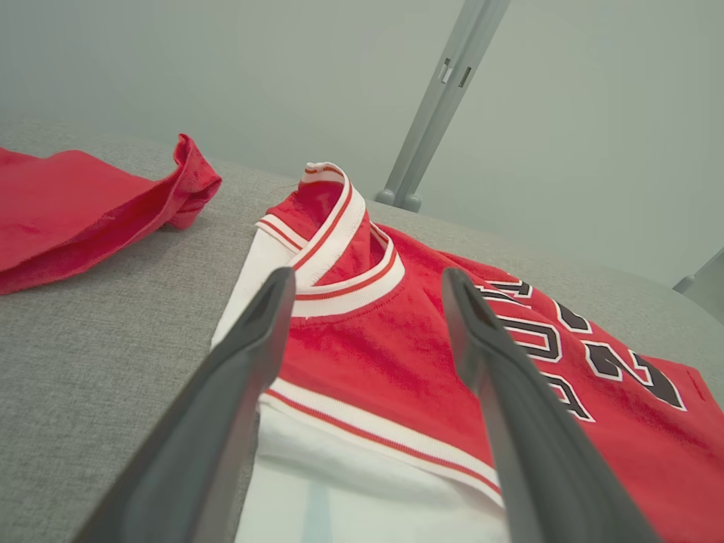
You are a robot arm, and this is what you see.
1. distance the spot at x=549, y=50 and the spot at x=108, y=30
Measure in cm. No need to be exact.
Looks like 63 centimetres.
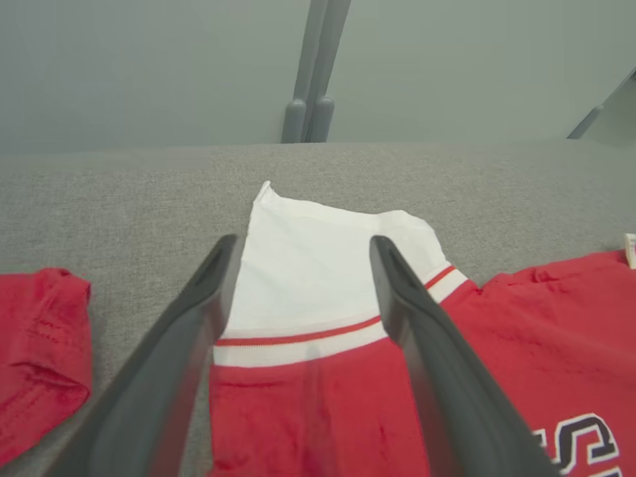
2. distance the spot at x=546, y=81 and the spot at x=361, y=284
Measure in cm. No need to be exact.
Looks like 84 centimetres.
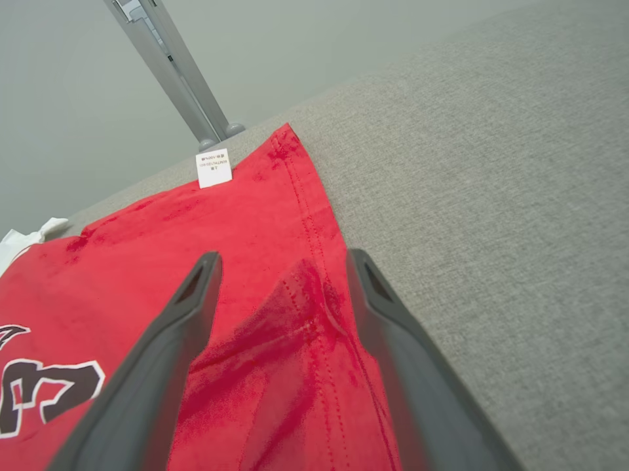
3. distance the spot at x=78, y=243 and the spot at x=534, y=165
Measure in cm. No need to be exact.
Looks like 32 centimetres.
